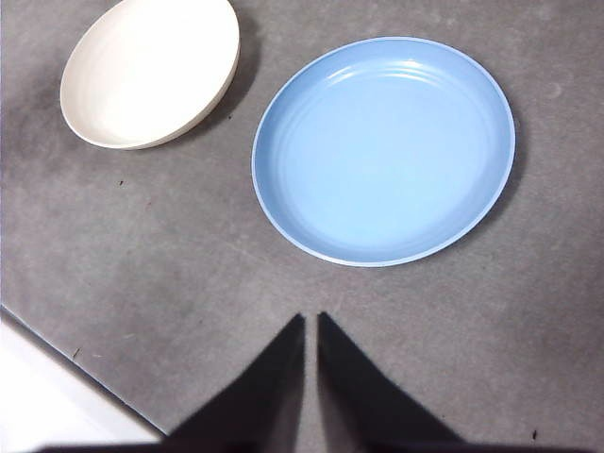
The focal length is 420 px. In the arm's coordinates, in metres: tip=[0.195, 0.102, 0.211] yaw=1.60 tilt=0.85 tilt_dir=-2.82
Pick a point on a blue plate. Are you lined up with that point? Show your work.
Blue plate: pixel (382, 150)
Where the gripper would land if it went straight down: (393, 383)
Gap right in the picture ≈ 0.006 m (measured parallel to the ground, though from here the point appears left of the landing spot)
Gap up in the picture ≈ 0.178 m
Picture right, in the arm's axes = (cos(yaw), sin(yaw)) = (cos(1.60), sin(1.60)) = (-0.029, 1.000)
Picture up, in the arm's axes = (-sin(yaw), cos(yaw)) = (-1.000, -0.029)
Move = gap right × picture right + gap up × picture up = 0.006 × (-0.029, 1.000) + 0.178 × (-1.000, -0.029) = (-0.178, 0.001) m
New position = tip + move = (0.195, 0.102) + (-0.178, 0.001) = (0.017, 0.103) m
Length of the move = √((-0.178)² + 0.001²) = 0.178 m
Lined up (within 0.02 m)? 0.178 ≥ 0.02, so no
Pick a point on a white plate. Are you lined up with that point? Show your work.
White plate: pixel (151, 71)
Where the gripper would land if it went straight down: (393, 383)
Gap right in the picture ≈ -0.224 m
Gap up in the picture ≈ 0.307 m
Picture right, in the arm's axes = (cos(yaw), sin(yaw)) = (cos(1.60), sin(1.60)) = (-0.029, 1.000)
Picture up, in the arm's axes = (-sin(yaw), cos(yaw)) = (-1.000, -0.029)
Move = gap right × picture right + gap up × picture up = -0.224 × (-0.029, 1.000) + 0.307 × (-1.000, -0.029) = (-0.301, -0.233) m
New position = tip + move = (0.195, 0.102) + (-0.301, -0.233) = (-0.106, -0.131) m
Length of the move = √((-0.301)² + (-0.233)²) = 0.381 m
Lined up (within 0.02 m)? 0.381 ≥ 0.02, so no
